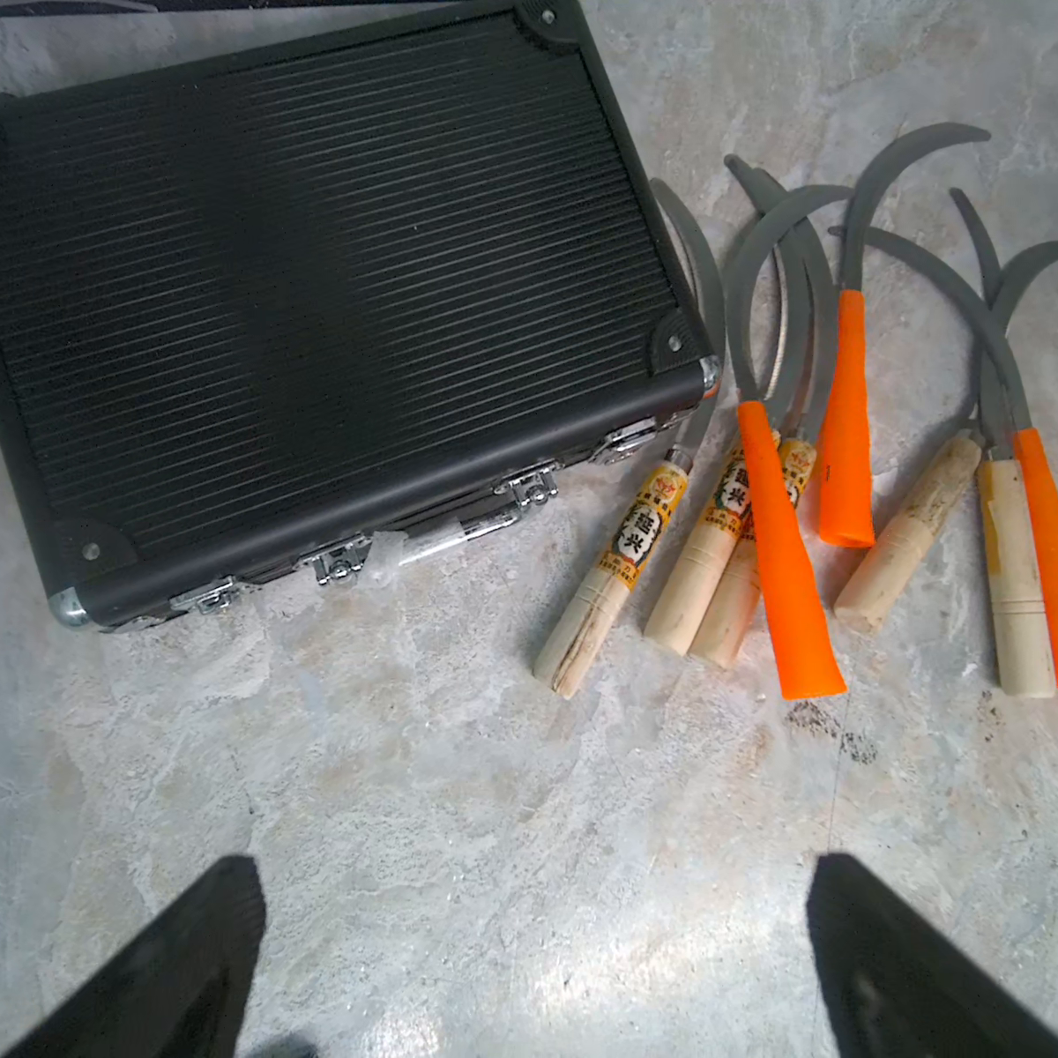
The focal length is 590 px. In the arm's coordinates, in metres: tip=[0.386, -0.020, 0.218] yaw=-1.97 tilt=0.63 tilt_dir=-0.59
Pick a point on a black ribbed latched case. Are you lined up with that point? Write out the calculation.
Black ribbed latched case: at (294, 311)
Spot straight below the gripper: (475, 708)
Error right in the picture ≈ -0.081 m
Error up in the picture ≈ 0.161 m
Picture right, in the arm's axes = (cos(yaw), sin(yaw)) = (cos(-1.97), sin(-1.97)) = (-0.389, -0.921)
Picture up, in the arm's axes = (-sin(yaw), cos(yaw)) = (0.921, -0.389)
Move = error right × picture right + error up × picture up = -0.081 × (-0.389, -0.921) + 0.161 × (0.921, -0.389) = (0.180, 0.012) m
Goal = tip + move = (0.386, -0.020) + (0.180, 0.012) = (0.566, -0.008) m
Distance to move = √(0.180² + 0.012²) = 0.180 m
Lined up (within 0.02 m)? 0.180 ≥ 0.02, so no
